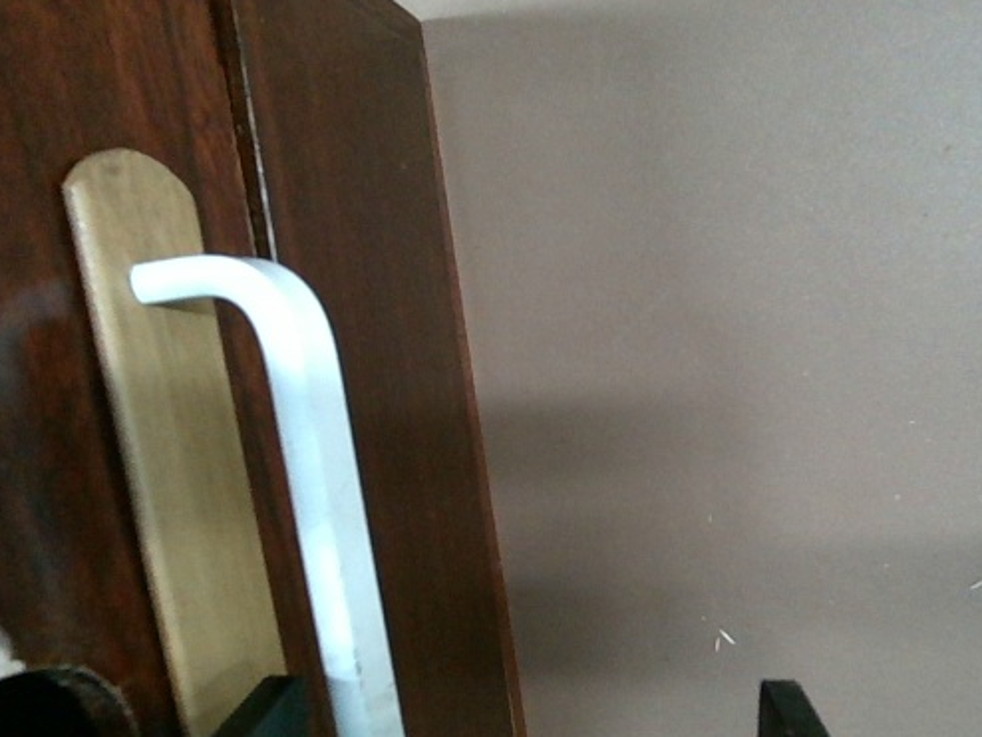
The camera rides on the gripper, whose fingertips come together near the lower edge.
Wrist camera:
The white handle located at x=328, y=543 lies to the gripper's left.
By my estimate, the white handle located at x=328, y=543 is 0.138 meters from the camera.
